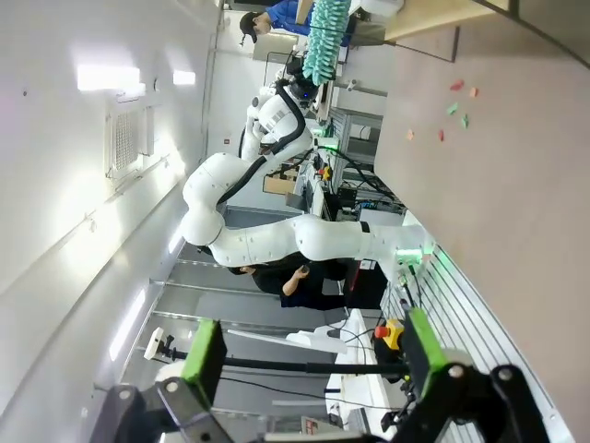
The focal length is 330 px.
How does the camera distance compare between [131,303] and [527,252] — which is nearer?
[527,252]

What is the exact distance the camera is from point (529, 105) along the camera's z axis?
14.70 inches

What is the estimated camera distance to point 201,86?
511.3 centimetres

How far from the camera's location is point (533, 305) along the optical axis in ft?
1.153

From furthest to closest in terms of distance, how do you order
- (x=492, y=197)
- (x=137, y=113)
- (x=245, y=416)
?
(x=137, y=113) > (x=245, y=416) > (x=492, y=197)

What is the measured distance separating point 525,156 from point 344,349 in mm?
747

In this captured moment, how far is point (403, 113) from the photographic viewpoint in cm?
86.7

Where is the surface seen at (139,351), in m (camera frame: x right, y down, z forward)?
(-1.529, 1.210, 2.866)

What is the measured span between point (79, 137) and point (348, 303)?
7.766ft

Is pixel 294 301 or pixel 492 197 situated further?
pixel 294 301

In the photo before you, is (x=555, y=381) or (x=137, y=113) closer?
(x=555, y=381)

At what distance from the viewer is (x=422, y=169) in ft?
2.403

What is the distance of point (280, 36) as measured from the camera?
5291 millimetres

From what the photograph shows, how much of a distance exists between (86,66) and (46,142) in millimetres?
688

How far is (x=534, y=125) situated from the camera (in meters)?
0.367

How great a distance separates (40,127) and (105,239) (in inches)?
48.79

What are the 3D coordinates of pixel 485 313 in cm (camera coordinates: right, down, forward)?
(42.4, 19.0, 63.9)

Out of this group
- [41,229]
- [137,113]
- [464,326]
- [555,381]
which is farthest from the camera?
[137,113]

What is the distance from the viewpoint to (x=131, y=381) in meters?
2.541

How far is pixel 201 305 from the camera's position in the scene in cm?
367.8

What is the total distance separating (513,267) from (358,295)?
204.4 centimetres

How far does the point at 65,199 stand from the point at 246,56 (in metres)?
4.610

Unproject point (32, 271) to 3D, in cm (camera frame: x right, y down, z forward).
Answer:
(-160.9, 26.8, 157.1)
